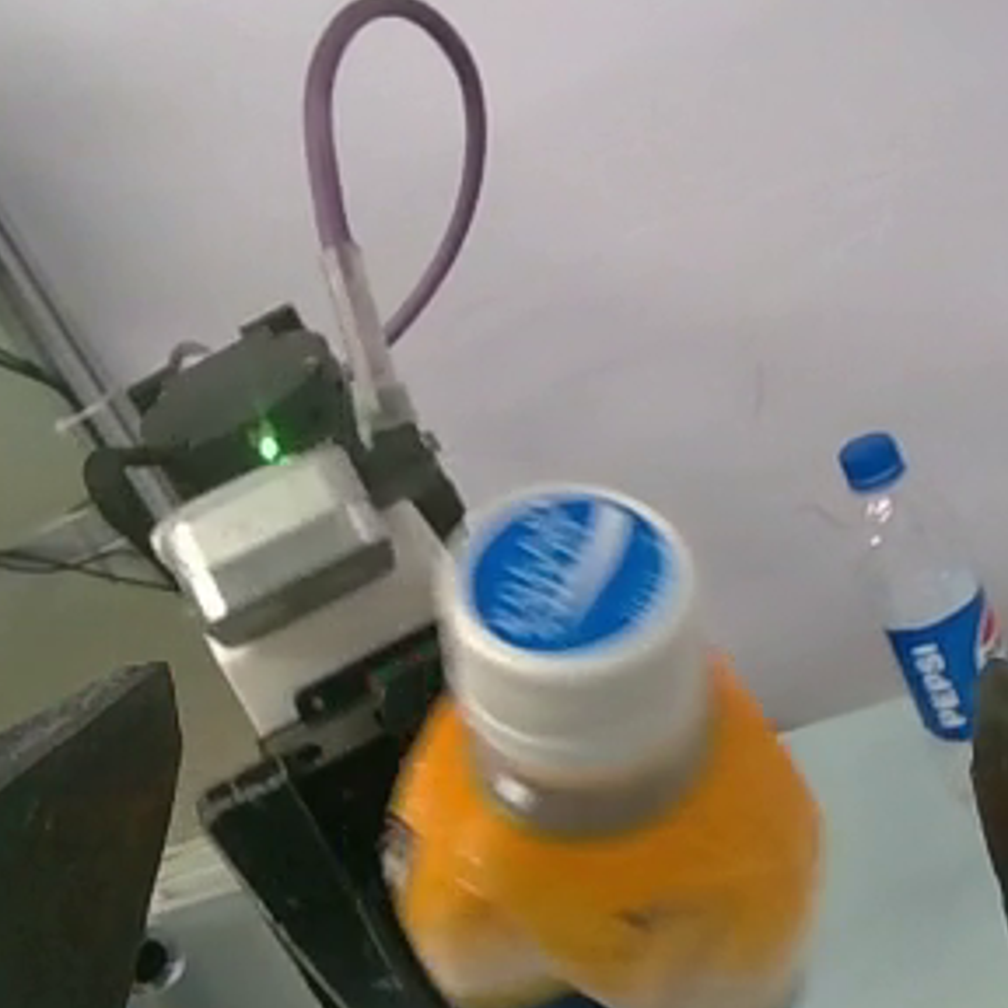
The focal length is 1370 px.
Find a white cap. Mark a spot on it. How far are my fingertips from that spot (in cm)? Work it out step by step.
Where the fingertips would meet: pixel (571, 685), depth ≈ 14.9 cm
White cap: pixel (572, 642), depth ≈ 16.1 cm
Ahead = object depth − fingertip depth = 16.1 − 14.9 = 1.2 cm
Right of the fingertips ≈ 0.0 cm
Down from the fingertips ≈ -0.4 cm
Total distance = √(ahead² + right² + down²) = √(1.2² + 0.0² + (-0.4)²) = 1.3 cm
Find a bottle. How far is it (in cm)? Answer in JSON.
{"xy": [603, 820], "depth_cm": 18.0}
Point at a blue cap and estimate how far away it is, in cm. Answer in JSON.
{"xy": [873, 467], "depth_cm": 69.2}
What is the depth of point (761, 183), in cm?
82.0
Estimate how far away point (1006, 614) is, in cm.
93.7
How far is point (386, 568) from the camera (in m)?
0.314
